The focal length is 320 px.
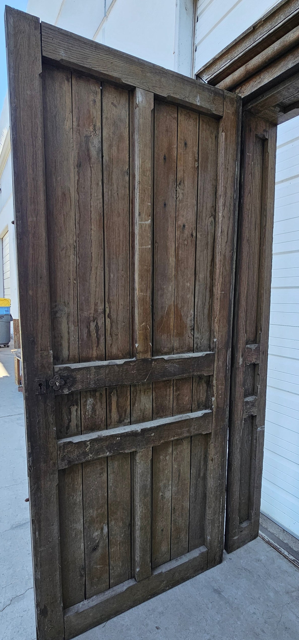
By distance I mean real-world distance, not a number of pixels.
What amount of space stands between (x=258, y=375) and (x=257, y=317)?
1.05 feet

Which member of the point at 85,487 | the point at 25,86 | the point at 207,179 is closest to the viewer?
the point at 25,86

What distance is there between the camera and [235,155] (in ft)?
5.01

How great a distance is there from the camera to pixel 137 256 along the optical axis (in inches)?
50.4

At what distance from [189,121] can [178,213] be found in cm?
39

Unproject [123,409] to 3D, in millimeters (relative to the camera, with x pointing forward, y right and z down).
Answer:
(1314, -107, 376)

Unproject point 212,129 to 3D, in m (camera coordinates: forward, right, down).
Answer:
(1.50, 0.28, -0.85)

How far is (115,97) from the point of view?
1.25 meters

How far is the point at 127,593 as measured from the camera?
1.34 metres

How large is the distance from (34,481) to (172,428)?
0.61 meters

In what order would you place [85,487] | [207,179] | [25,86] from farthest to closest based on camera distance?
[207,179] → [85,487] → [25,86]

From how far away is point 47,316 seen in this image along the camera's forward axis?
1.11 meters

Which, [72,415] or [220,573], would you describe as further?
[220,573]

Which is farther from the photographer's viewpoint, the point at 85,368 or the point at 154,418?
the point at 154,418

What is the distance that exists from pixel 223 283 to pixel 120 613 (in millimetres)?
1540

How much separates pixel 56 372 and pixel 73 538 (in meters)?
0.70

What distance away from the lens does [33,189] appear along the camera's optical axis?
107cm

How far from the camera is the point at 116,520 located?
133 centimetres

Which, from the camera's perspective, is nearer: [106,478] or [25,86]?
[25,86]

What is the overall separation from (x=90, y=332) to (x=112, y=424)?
0.39 metres

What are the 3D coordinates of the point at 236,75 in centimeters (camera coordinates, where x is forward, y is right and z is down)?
(148, 39, -107)

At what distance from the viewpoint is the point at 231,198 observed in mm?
1509

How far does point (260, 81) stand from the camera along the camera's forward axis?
1.42 metres
